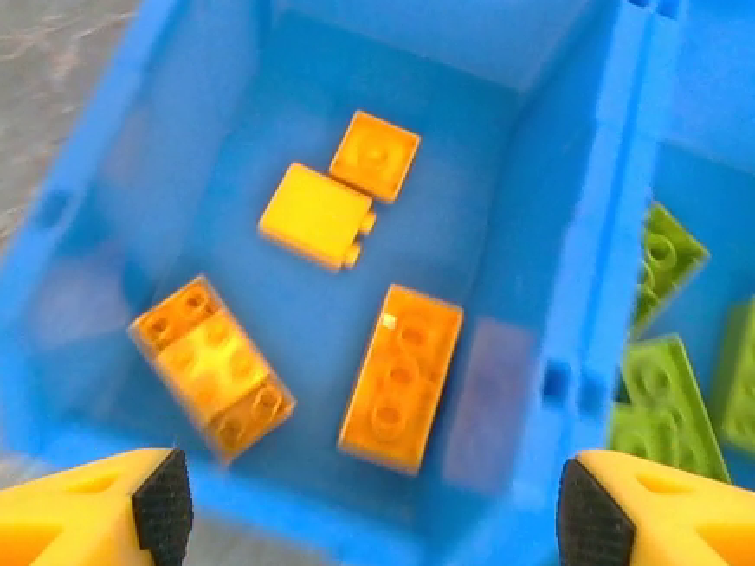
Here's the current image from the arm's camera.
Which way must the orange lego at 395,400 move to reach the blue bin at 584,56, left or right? right
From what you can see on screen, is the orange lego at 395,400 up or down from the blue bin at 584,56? down
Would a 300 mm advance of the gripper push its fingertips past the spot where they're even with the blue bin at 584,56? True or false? true
